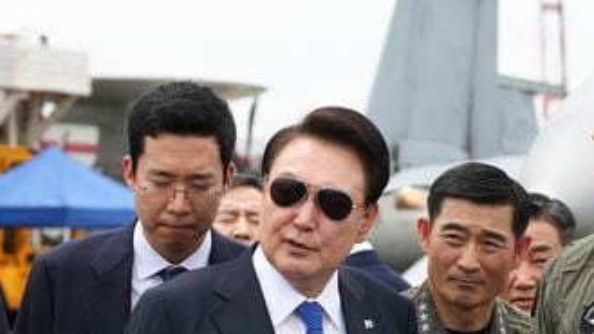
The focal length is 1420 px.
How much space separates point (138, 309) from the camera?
319 cm

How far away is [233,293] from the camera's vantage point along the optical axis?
10.4ft

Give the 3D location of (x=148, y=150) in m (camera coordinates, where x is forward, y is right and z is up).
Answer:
(3.77, -0.39, 0.04)

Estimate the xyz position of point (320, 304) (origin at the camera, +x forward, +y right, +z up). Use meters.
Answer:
(3.25, 0.05, -0.31)

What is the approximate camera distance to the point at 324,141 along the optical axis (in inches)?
127

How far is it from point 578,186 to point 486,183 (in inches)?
135

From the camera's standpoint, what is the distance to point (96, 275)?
384 centimetres

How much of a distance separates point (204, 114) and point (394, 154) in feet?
58.7

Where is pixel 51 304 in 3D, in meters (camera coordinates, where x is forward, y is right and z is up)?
(3.83, -0.67, -0.37)

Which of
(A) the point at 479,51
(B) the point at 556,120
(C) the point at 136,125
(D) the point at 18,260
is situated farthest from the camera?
(A) the point at 479,51

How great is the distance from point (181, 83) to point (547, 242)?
2.44m

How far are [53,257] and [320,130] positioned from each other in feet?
3.32

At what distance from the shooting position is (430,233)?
14.4ft

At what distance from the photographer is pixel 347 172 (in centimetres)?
321

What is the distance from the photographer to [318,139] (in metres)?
3.24

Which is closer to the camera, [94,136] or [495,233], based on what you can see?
[495,233]

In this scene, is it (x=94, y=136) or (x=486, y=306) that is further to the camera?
(x=94, y=136)

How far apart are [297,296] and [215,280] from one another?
0.19 m

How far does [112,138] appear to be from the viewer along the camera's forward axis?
141 ft

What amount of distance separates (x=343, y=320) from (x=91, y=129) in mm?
35595

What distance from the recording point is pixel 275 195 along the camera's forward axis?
124 inches

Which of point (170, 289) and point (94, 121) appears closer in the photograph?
point (170, 289)

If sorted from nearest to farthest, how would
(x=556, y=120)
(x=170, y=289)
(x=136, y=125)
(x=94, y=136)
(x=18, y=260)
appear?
(x=170, y=289)
(x=136, y=125)
(x=556, y=120)
(x=18, y=260)
(x=94, y=136)
